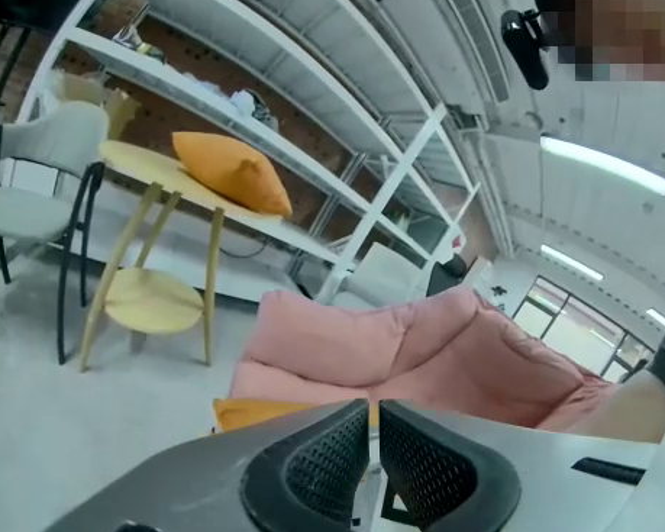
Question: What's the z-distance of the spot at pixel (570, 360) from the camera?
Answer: About 35 cm.

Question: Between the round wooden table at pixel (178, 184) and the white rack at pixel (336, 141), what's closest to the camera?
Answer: The round wooden table.

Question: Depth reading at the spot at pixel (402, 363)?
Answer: About 60 cm.

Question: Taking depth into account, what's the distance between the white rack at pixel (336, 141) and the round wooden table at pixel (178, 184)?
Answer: About 171 cm.

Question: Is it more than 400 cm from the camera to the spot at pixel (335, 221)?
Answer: No.

